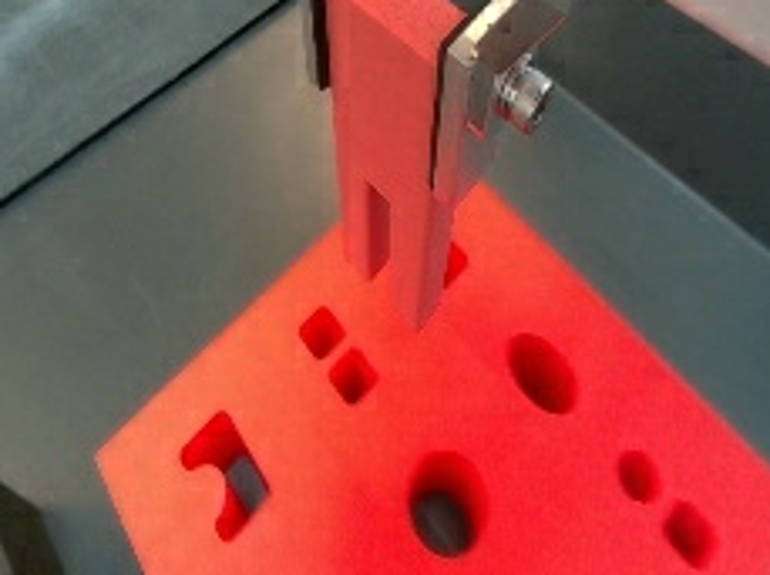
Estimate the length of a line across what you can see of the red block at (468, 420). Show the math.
Actual size: about 28.0 cm
Opposite edges: (132, 420), (721, 420)
Apparent size = 721 - 132 = 589 px
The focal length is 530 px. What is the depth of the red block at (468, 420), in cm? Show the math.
Distance from the camera = focal length * actual size / apparent size = 530 * 28.0 / 589 = 25.2 cm
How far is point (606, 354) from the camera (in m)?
0.261
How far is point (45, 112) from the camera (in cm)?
38.4
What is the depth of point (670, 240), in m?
0.351
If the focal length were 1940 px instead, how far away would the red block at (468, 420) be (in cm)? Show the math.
Distance from the camera = focal length * actual size / apparent size = 1940 * 28.0 / 589 = 92.2 cm
